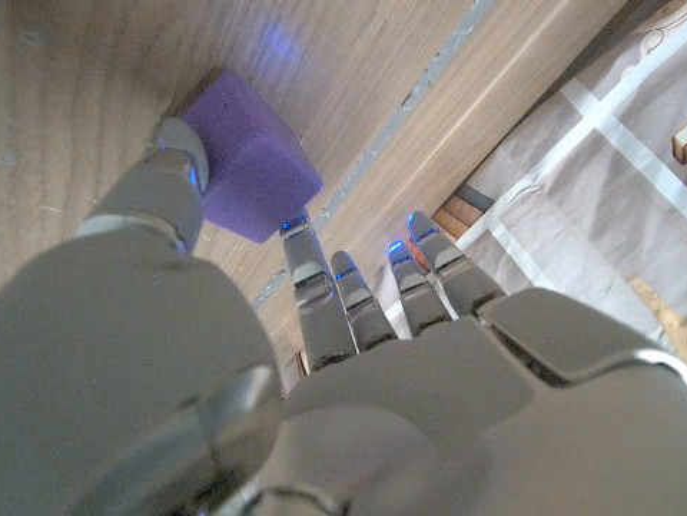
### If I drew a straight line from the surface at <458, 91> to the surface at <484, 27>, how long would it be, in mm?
The segment joining the surface at <458, 91> and the surface at <484, 27> has a length of 47 millimeters.

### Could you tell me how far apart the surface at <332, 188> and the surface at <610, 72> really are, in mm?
Straight-line distance, the surface at <332, 188> to the surface at <610, 72>: 315 millimeters.

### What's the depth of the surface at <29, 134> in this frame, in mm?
The surface at <29, 134> appears at a camera distance of 125 millimeters.

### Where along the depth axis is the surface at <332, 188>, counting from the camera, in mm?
Judging by eye, the surface at <332, 188> is 266 millimeters from the camera.

